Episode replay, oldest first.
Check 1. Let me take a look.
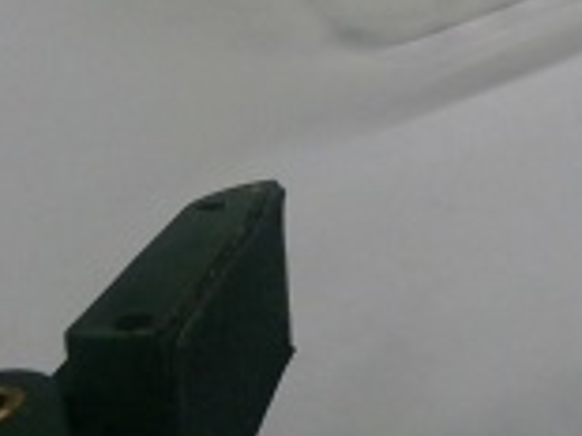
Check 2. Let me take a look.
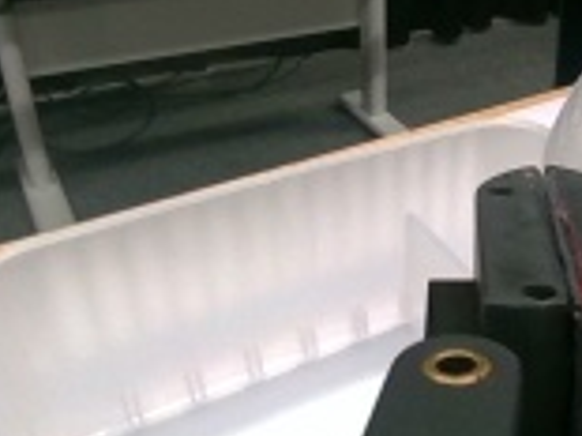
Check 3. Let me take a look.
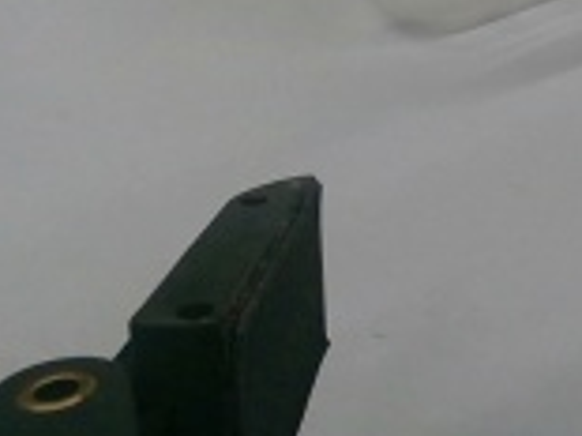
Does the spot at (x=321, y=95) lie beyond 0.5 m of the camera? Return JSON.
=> {"estimate": false}
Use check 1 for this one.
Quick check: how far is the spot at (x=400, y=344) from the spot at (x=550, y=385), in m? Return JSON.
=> {"estimate_m": 0.035}
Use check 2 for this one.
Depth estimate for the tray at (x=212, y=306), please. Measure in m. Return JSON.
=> {"estimate_m": 0.342}
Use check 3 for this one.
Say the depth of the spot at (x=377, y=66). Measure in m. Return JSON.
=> {"estimate_m": 0.244}
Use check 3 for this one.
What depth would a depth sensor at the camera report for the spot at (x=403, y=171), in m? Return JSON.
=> {"estimate_m": 0.215}
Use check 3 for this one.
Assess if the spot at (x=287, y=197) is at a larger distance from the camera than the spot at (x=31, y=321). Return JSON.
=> {"estimate": false}
